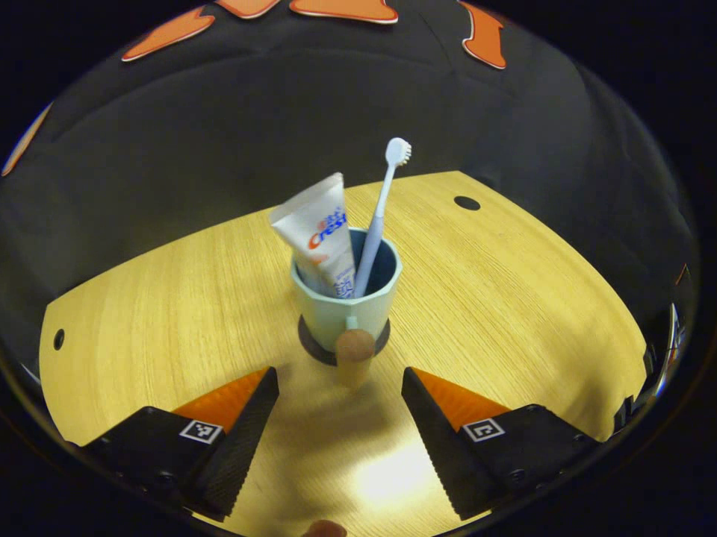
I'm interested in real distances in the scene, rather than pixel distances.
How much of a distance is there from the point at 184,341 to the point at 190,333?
0.013 meters

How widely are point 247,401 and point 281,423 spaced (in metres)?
0.097

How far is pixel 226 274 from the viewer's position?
26.8 centimetres

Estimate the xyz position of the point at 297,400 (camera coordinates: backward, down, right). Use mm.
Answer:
(-173, 130, -50)

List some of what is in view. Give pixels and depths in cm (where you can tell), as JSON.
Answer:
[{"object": "pale toothbrush", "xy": [378, 208]}, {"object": "light wooden table", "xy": [513, 297], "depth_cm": 25.6}, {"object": "dark round coaster", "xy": [310, 347]}, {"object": "white toothpaste tube", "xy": [319, 232]}, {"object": "pale green cup", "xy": [344, 309]}, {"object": "wooden handle knob", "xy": [354, 347]}]

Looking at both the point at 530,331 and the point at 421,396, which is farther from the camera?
the point at 530,331

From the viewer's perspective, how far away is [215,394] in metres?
0.093

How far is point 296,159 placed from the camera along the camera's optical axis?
0.962 ft

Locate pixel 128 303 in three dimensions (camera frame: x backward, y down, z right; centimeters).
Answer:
(-22.0, 5.6, -32.7)

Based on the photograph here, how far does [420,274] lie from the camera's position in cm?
27.6

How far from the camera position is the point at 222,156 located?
246 millimetres

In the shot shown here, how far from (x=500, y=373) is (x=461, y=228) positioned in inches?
9.53

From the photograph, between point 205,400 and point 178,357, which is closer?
point 205,400

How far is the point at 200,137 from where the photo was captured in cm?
21.1

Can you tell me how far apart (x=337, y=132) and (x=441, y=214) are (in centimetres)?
21.4

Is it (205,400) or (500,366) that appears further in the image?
(500,366)

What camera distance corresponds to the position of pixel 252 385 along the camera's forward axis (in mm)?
111

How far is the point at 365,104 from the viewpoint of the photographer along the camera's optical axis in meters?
0.269
